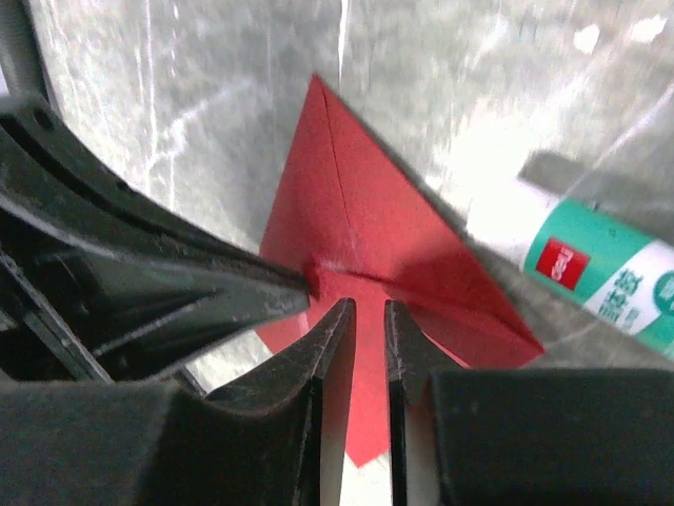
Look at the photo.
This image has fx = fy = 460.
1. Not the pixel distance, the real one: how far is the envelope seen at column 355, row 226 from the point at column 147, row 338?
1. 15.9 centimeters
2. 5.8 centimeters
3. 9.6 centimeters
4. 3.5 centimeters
3
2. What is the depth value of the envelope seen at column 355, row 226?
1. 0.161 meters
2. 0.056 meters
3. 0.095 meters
1
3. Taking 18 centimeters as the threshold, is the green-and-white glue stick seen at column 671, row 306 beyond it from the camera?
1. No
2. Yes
1
